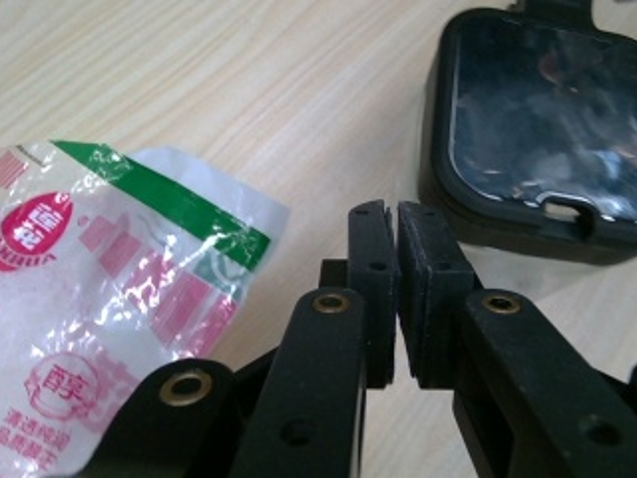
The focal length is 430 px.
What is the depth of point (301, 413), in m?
0.051
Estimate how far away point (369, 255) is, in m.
0.089
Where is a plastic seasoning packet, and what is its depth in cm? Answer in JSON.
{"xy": [106, 247], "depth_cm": 13.5}
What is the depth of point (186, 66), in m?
0.221
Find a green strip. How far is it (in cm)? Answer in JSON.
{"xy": [178, 204], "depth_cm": 13.9}
